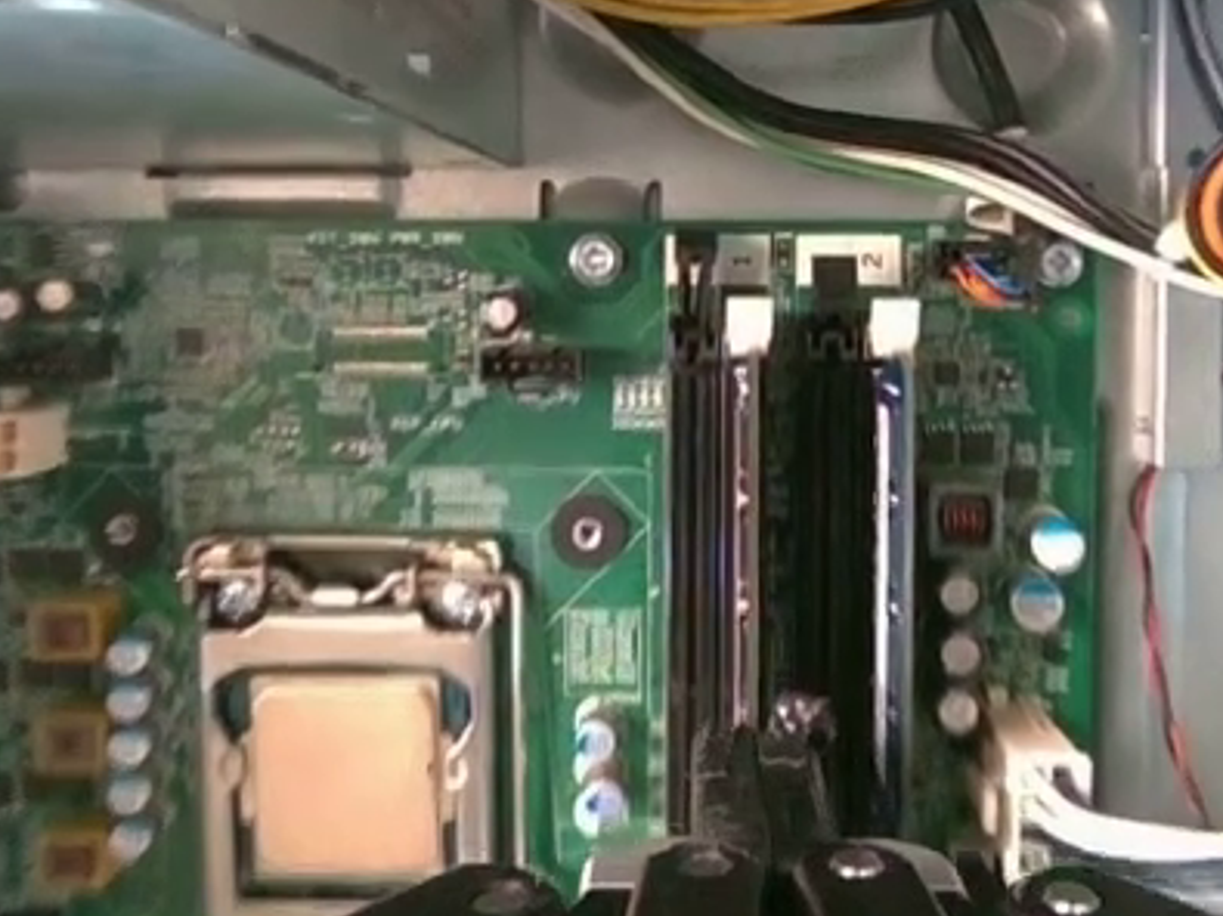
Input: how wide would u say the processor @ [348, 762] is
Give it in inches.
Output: 1.3 in
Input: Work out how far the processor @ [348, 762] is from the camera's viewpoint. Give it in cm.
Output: 19.1 cm
